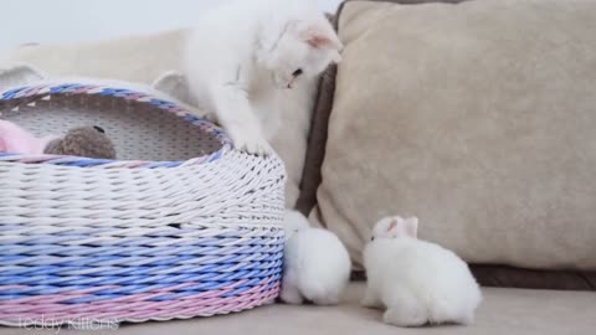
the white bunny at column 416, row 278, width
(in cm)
9.2 centimeters

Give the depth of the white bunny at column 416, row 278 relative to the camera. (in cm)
98.9 centimeters

